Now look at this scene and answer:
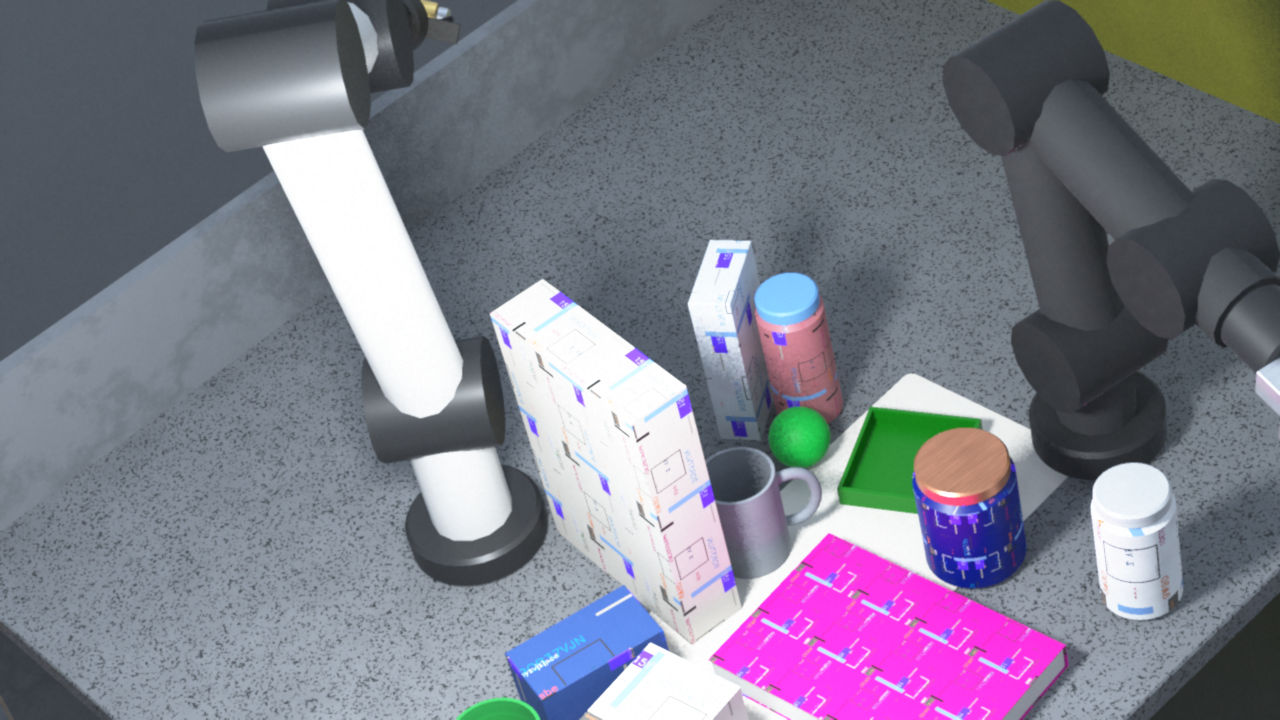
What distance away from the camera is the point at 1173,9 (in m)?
2.712

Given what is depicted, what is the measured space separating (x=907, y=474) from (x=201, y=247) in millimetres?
739

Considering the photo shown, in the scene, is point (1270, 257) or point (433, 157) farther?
point (433, 157)

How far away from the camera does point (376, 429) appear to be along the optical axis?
2329 mm

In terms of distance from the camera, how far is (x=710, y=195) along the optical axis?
2.785 m

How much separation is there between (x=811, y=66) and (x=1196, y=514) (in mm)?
789

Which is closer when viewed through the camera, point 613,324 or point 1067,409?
point 1067,409

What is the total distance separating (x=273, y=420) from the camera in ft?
8.730

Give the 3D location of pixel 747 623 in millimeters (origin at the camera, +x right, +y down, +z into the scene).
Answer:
(92, 226, 2310)

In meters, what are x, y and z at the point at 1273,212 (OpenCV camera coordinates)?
(0.613, -0.143, 2.601)

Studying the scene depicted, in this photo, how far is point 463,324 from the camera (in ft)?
8.896

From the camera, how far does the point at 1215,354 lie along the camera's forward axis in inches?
97.47

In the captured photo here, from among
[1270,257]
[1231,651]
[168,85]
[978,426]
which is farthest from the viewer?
[168,85]

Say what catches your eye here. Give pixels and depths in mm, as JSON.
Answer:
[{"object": "box", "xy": [619, 459], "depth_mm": 2225}, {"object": "mug", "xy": [756, 509], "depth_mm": 2329}]

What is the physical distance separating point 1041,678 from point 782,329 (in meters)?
0.407

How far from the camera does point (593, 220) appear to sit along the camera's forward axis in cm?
279.2

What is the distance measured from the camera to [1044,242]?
225.9 cm

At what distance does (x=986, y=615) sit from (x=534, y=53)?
0.897 metres
